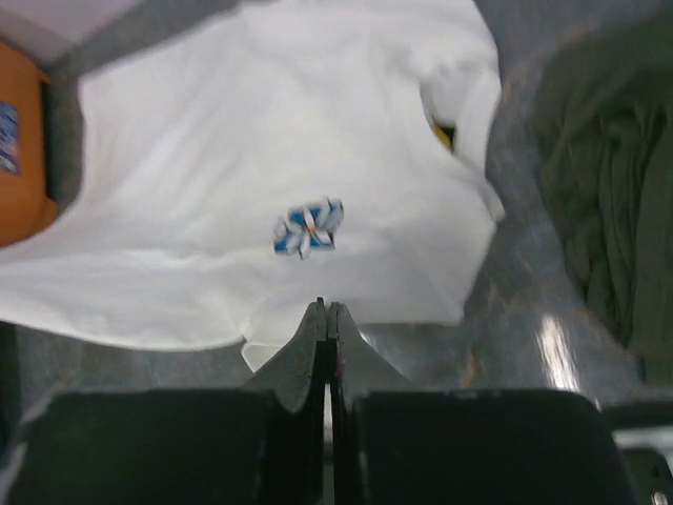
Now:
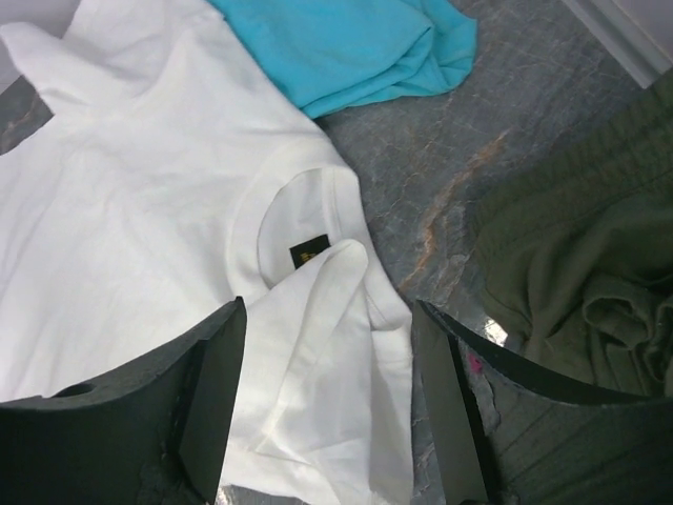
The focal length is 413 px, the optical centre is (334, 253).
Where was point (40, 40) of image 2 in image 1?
out of view
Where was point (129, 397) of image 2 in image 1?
on the gripper
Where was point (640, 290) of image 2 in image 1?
[646, 105]
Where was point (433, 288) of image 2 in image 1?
[498, 126]
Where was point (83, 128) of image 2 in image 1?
out of view
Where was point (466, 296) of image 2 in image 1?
[522, 134]
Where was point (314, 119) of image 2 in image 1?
out of view
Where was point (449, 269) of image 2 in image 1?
[515, 114]
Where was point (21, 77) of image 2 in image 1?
out of view
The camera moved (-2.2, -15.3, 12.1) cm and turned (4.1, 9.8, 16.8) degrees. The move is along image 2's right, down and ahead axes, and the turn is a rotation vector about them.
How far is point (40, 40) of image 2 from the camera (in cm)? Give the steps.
Match in image 1: out of view, so can't triangulate
Depth by eye ≈ 40.1 cm
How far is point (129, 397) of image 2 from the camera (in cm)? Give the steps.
Match in image 1: it moves with the camera, so can't triangulate
Depth by eye ≈ 6.8 cm
